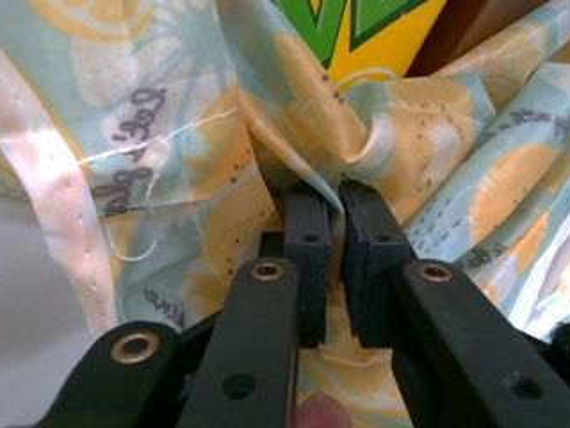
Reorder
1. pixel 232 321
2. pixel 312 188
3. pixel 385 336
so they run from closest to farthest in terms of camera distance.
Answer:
1. pixel 232 321
2. pixel 385 336
3. pixel 312 188

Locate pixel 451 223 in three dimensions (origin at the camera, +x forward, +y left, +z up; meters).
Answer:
(0.106, -0.047, -0.003)

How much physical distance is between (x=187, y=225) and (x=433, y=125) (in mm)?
68

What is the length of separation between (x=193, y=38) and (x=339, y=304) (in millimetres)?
69

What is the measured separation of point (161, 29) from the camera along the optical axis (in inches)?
3.05

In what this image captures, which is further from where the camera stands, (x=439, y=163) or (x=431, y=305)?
(x=439, y=163)

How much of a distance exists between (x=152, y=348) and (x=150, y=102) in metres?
0.049

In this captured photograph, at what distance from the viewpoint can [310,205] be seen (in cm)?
9.7

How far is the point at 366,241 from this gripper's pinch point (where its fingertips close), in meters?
0.035

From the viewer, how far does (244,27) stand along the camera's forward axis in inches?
3.39

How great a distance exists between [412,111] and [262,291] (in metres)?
0.063

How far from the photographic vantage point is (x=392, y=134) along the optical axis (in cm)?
9.6

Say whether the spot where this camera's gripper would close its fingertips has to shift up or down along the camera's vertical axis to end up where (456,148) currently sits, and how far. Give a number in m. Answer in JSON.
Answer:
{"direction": "up", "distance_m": 0.026}

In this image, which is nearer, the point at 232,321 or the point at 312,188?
the point at 232,321

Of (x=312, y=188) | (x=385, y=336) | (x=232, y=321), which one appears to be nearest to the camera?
(x=232, y=321)

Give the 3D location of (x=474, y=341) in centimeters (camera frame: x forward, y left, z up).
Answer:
(5.7, -2.9, -1.9)

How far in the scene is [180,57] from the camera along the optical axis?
0.081 m

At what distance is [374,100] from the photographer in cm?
9.8

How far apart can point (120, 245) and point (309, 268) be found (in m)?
0.041

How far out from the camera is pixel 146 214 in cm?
8.7

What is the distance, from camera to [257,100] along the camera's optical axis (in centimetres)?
9.6

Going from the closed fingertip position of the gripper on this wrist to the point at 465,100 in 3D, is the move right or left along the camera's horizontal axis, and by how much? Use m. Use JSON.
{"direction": "right", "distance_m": 0.037}

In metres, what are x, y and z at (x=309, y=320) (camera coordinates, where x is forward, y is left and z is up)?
(0.083, -0.005, -0.023)

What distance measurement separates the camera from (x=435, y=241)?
0.107 meters

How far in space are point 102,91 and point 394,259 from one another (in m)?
0.067

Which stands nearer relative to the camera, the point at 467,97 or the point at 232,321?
the point at 232,321

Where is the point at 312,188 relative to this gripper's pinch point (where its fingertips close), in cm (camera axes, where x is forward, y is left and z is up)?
(-0.8, 0.7, 1.4)
